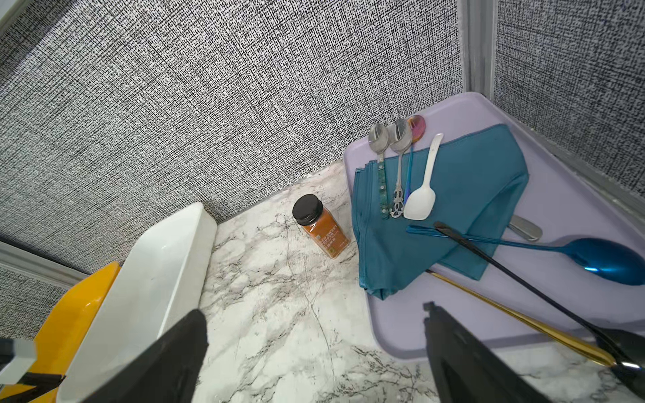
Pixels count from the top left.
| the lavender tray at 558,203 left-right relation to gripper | Right |
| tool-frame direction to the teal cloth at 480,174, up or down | Down |
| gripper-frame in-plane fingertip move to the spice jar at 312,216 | 0.5 cm left / 7.5 cm down |
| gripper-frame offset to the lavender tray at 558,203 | 28.7 cm right / 3.9 cm down / 17.4 cm forward |
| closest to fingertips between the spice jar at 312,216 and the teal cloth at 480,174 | The spice jar |
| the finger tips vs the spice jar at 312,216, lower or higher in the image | Lower |
